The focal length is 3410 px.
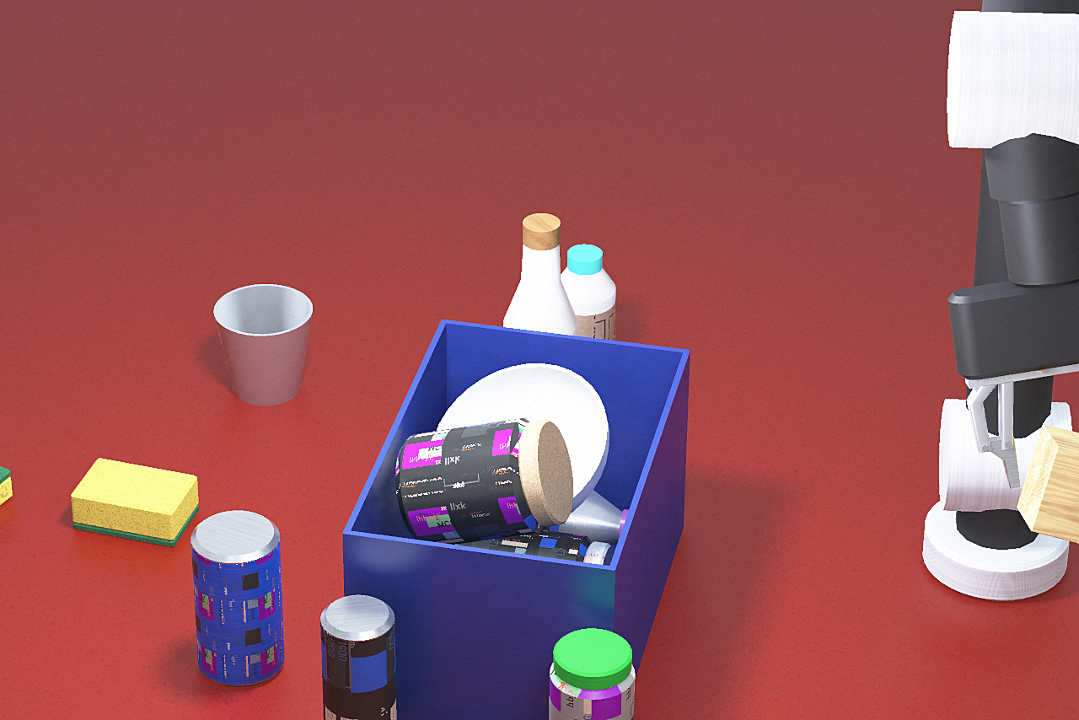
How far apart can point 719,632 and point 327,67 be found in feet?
3.279

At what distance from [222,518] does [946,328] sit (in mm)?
771

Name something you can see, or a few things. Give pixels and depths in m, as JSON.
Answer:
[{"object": "sponge", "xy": [135, 502], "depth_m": 2.720}, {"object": "can", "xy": [238, 598], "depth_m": 2.527}]

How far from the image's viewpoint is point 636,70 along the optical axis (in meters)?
3.425

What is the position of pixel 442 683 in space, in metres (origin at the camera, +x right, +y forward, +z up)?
(-0.071, 2.507, -0.238)

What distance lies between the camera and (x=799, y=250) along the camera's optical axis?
3.129 meters

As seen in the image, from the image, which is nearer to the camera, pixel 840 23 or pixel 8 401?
pixel 8 401

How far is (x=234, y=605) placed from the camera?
2531mm

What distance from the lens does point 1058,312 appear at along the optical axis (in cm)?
217.3

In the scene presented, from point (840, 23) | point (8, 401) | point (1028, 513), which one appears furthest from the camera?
point (840, 23)

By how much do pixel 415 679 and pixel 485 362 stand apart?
1.015 feet

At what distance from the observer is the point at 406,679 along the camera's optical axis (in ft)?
8.241

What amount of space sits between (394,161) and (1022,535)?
851mm

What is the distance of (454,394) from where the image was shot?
2.730 meters

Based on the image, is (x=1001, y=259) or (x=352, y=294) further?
(x=352, y=294)

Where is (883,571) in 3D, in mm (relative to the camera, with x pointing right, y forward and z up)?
(274, 2709, -168)

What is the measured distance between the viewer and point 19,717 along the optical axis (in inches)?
100.16

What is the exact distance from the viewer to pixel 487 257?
3114 mm
